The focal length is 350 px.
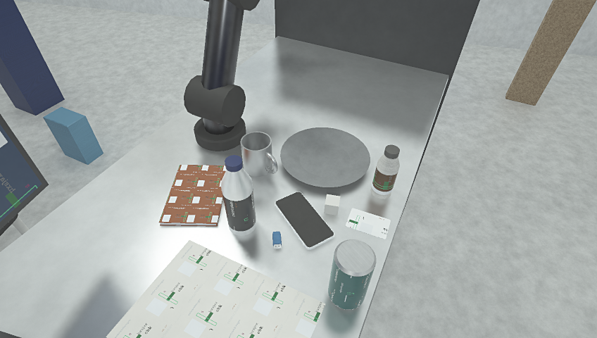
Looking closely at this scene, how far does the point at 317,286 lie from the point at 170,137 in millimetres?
564

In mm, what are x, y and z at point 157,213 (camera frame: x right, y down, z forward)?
(-302, 94, 749)

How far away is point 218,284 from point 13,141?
0.40 m

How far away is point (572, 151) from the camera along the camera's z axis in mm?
2249

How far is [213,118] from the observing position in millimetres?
835

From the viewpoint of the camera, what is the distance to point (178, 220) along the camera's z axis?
0.72 m

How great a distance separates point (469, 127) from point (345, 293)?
2.20 meters

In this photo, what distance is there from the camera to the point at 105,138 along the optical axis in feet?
7.33

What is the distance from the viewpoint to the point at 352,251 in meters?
0.55

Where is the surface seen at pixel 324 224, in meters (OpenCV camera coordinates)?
(0.053, 0.115, 0.727)

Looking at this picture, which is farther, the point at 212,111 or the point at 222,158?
the point at 222,158

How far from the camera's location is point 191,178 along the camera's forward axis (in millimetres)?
811

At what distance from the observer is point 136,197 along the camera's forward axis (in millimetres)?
779

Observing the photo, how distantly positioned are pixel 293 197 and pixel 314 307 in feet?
0.82

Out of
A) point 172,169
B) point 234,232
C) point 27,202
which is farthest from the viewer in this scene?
point 172,169

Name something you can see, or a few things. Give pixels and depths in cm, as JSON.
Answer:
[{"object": "cube", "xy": [331, 204], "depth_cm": 73.8}, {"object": "card", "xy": [368, 223], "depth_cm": 74.0}, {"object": "phone", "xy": [304, 220], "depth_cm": 73.2}, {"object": "book", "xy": [194, 196], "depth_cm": 77.1}]

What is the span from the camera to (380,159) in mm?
740
